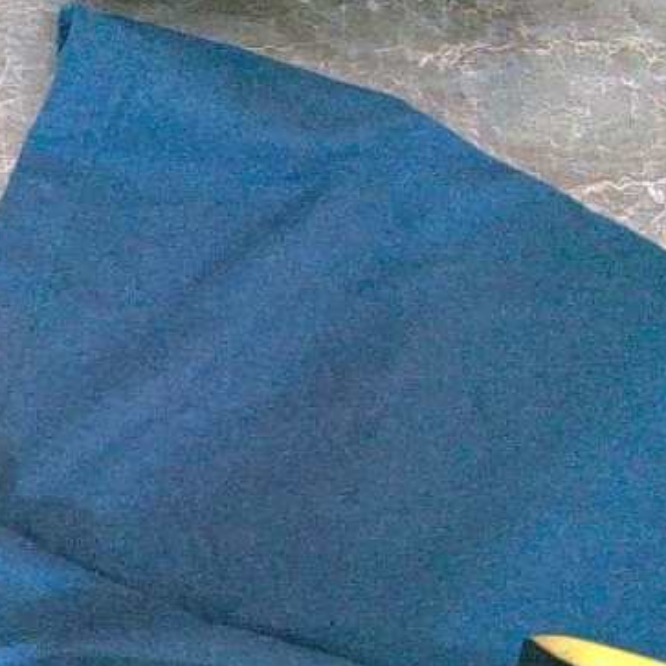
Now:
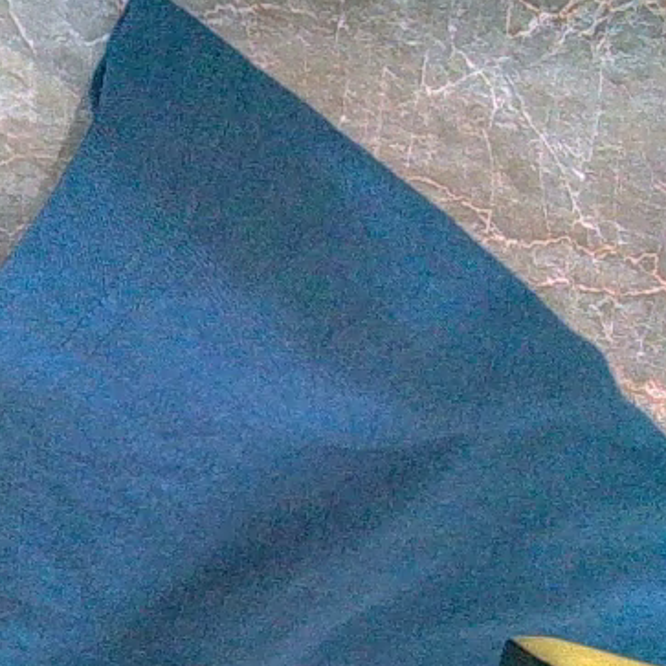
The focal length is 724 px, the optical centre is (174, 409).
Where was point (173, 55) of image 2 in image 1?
[241, 82]
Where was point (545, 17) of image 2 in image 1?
[430, 56]
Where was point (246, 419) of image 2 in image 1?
[314, 269]
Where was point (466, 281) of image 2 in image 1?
[423, 183]
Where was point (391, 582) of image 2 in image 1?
[428, 374]
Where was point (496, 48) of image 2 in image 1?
[407, 72]
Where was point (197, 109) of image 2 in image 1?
[257, 105]
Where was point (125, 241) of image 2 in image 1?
[231, 170]
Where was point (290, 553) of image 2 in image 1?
[358, 352]
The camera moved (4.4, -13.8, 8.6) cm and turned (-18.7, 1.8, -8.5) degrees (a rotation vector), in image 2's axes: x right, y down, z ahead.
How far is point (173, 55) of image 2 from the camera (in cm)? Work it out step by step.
Match in image 1: (241, 82)
Lens distortion: small
With the camera's turn undone = (241, 82) rotated by (18.7, -1.8, 8.5) degrees = (311, -246)
Shift in y = -246 - 55 = -301 px
Pixels from centre = -246 - 409 = -655 px
Depth = (focal length * move down - pixels from centre * move ahead) / shift = (724 * (-13.8) - (-655) * 8.6) / (-301) = (-9991.2 - (-5633)) / (-301) = -4358.2 / (-301) = 14.5 cm
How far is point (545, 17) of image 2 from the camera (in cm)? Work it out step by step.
Match in image 1: (430, 56)
Lens distortion: small
With the camera's turn undone = (430, 56) rotated by (18.7, -1.8, 8.5) degrees = (545, -241)
Shift in y = -241 - 17 = -258 px
Pixels from centre = -241 - 409 = -650 px
Depth = (focal length * move down - pixels from centre * move ahead) / shift = (724 * (-13.8) - (-650) * 8.6) / (-258) = (-9991.2 - (-5590)) / (-258) = -4401.2 / (-258) = 17.1 cm
